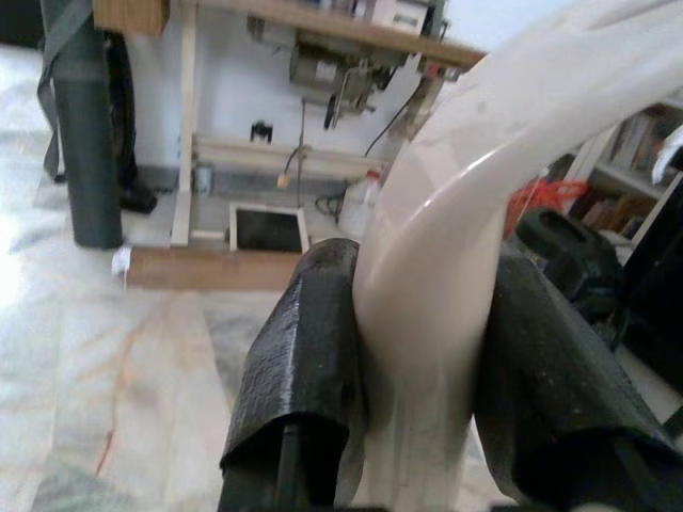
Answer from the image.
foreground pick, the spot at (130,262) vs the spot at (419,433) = spot at (419,433)
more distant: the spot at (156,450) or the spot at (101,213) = spot at (101,213)
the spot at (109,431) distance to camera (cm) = 80
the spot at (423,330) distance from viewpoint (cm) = 6
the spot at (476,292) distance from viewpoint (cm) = 6
